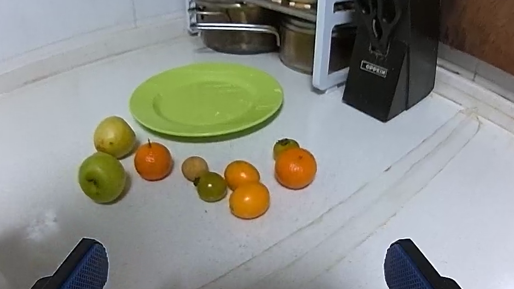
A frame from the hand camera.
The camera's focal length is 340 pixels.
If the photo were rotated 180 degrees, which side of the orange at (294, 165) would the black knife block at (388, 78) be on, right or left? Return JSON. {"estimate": "left"}
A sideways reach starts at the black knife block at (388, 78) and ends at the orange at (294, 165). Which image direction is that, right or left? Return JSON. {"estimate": "left"}
